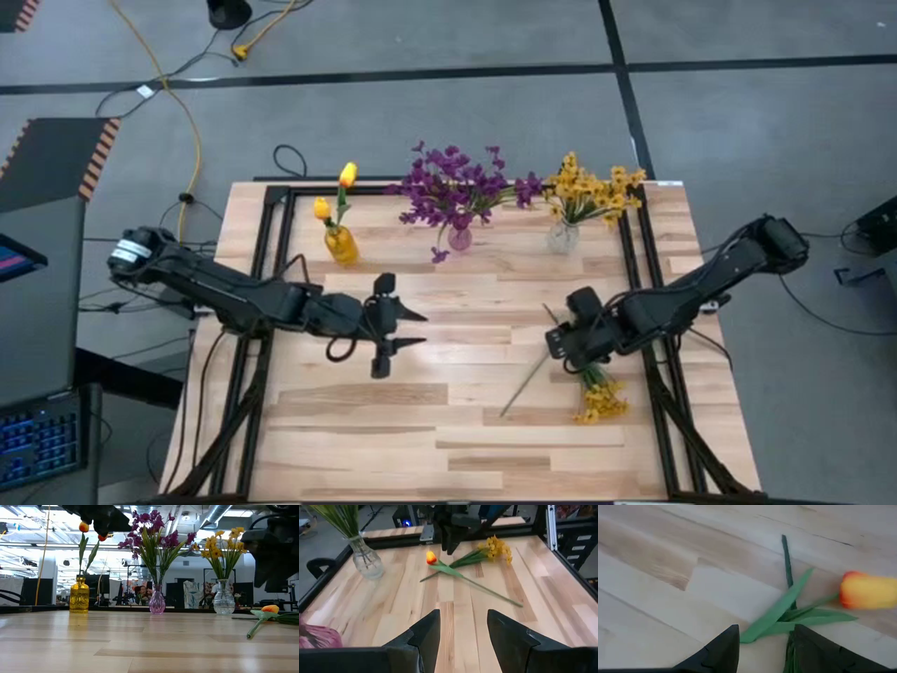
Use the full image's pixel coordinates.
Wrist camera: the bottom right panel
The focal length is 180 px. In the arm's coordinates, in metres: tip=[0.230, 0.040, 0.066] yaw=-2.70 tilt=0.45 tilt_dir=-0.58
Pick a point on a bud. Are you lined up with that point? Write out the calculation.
Bud: pixel (869, 590)
Spot straight below the gripper: (777, 623)
Error right in the image ≈ 0.075 m
Error up in the image ≈ 0.030 m
Image right, in the arm's axes = (cos(yaw), sin(yaw)) = (cos(-2.70), sin(-2.70)) = (-0.904, -0.427)
Image up, in the arm's axes = (-sin(yaw), cos(yaw)) = (0.427, -0.904)
Move = error right * image right + error up * image up = 0.075 * (-0.904, -0.427) + 0.030 * (0.427, -0.904) = (-0.055, -0.059) m
Target = tip + move = (0.230, 0.040) + (-0.055, -0.059) = (0.175, -0.019) m
Length of the move = sqrt((-0.055)^2 + (-0.059)^2) = 0.081 m
Lined up (within 0.02 m)? 0.081 >= 0.02, so no
